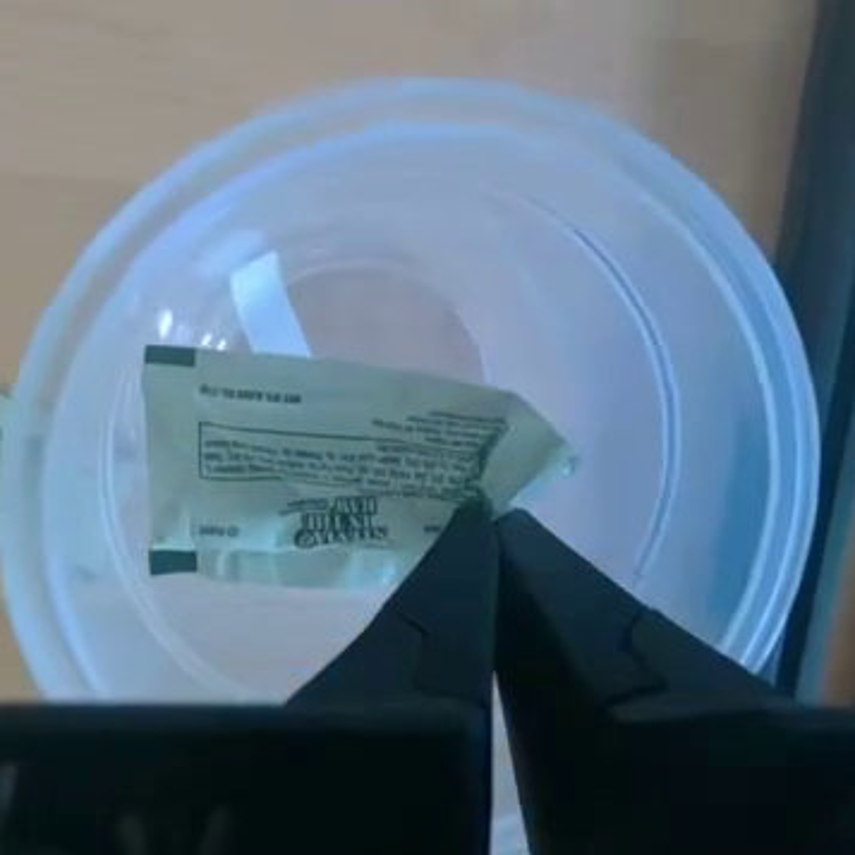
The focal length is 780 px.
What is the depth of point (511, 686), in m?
0.087
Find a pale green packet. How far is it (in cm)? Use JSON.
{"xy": [319, 468], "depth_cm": 10.3}
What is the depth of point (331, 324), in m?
0.176
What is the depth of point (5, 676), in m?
0.181
